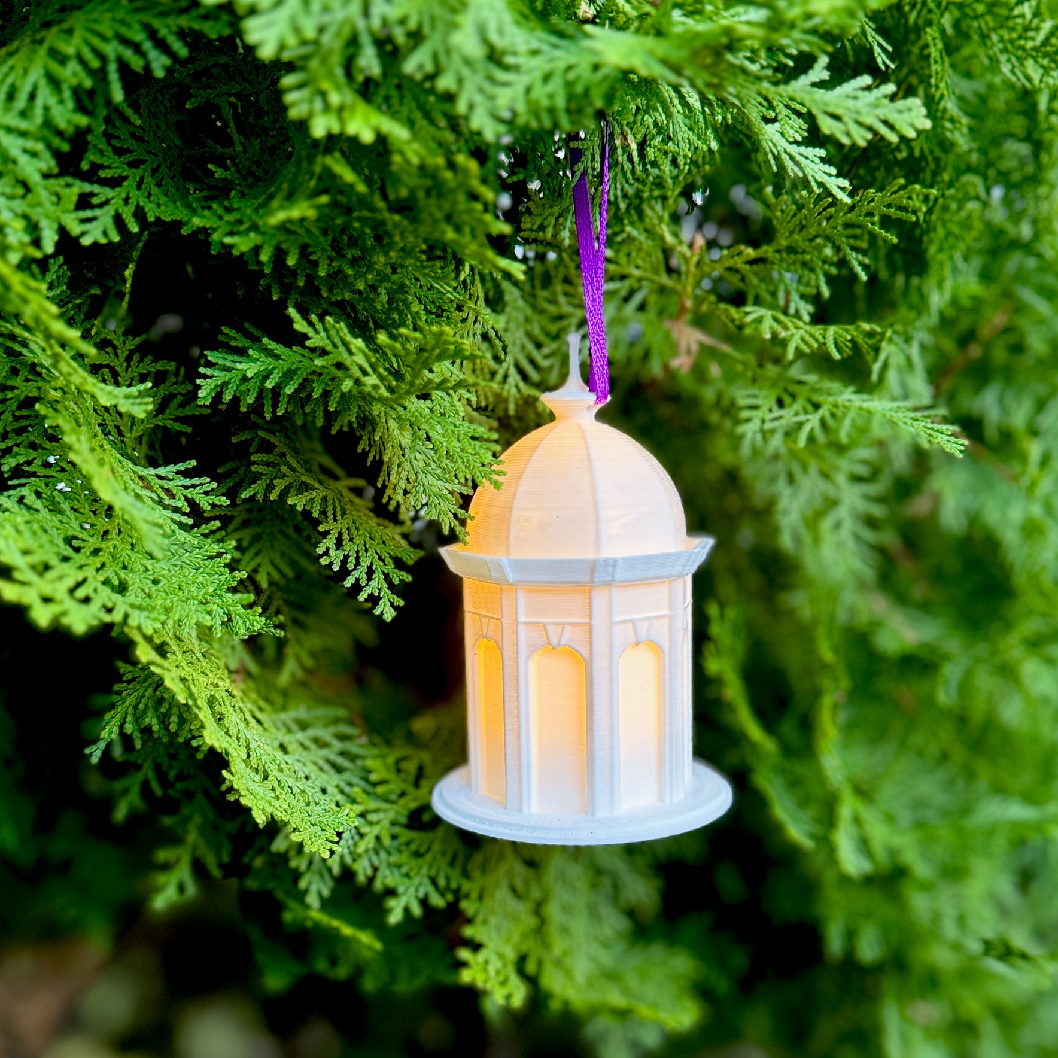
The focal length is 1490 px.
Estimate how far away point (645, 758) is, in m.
0.319
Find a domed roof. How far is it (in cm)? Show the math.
Location: (577, 489)
Opposite edges: (475, 496), (673, 485)
Size in the image = √((673 - 475)² + (496 - 485)²) = 198 px
Physical size ≈ 4.1 cm
Distance = focal length · physical size / size in the image = 1490 · 4.1 / 198 = 30.9 cm
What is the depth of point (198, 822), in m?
0.351
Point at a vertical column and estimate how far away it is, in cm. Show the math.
Location: (603, 705)
Opposite edges: (603, 586), (603, 814)
Size in the image = 814 - 586 = 228 px
Physical size ≈ 4.7 cm
Distance = focal length · physical size / size in the image = 1490 · 4.7 / 228 = 30.7 cm
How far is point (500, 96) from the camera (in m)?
0.259
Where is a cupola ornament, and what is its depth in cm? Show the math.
Location: (578, 629)
Opposite edges: (578, 844), (584, 175)
Size in the image = √((584 - 578)² + (844 - 175)²) = 669 px
Physical size ≈ 14.0 cm
Distance = focal length · physical size / size in the image = 1490 · 14.0 / 669 = 31.2 cm
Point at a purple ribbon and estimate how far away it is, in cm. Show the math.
Location: (593, 264)
Opposite edges: (598, 402), (603, 122)
Size in the image = √((603 - 598)² + (402 - 122)²) = 280 px
Physical size ≈ 5.9 cm
Distance = focal length · physical size / size in the image = 1490 · 5.9 / 280 = 31.4 cm
